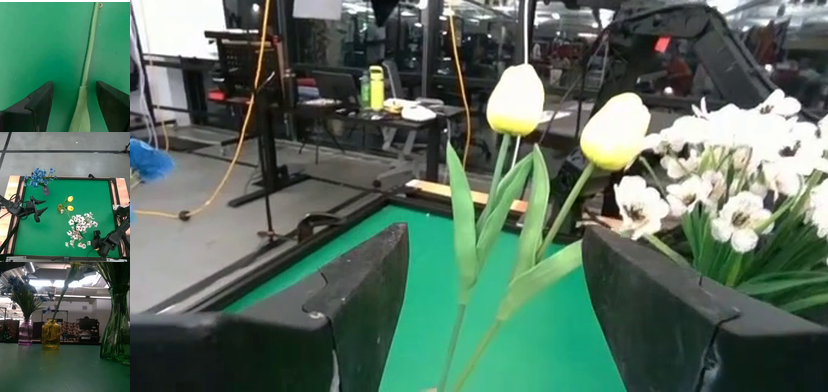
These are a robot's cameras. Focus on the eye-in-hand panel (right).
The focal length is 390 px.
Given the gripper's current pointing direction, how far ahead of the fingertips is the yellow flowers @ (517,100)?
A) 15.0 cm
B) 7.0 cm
A
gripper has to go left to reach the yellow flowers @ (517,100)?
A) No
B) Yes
A
